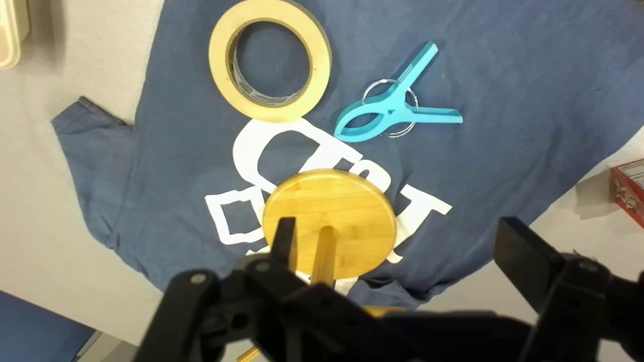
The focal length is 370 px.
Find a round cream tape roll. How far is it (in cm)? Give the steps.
Pixel: (267, 108)
Opposite edges: (209, 61), (330, 61)
Apparent span = 330 − 209 = 121 px
Real span ≈ 11.2 cm
Distance = focal length × real span ÷ apparent span = 370 × 11.2 ÷ 121 = 34.2 cm
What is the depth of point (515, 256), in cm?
14.2
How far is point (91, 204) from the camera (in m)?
0.48
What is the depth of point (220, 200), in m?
0.45
